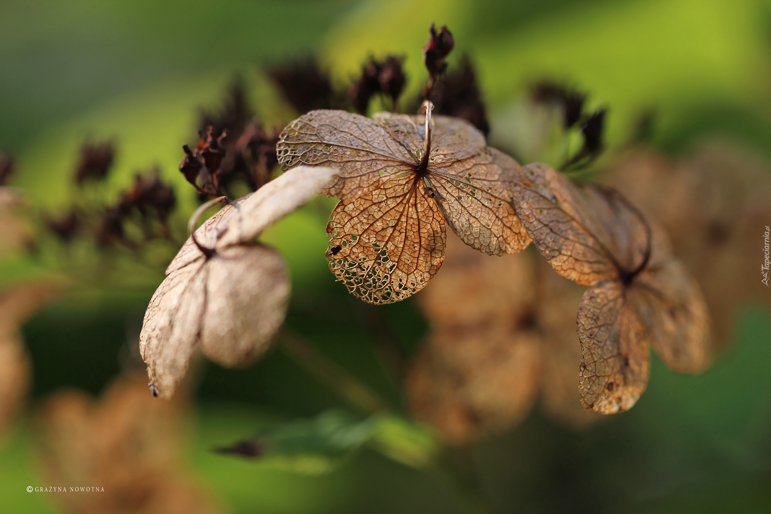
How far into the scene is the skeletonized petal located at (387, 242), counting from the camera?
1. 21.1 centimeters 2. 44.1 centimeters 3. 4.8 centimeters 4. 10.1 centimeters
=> 4
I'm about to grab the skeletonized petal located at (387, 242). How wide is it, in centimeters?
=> 1.4 centimeters
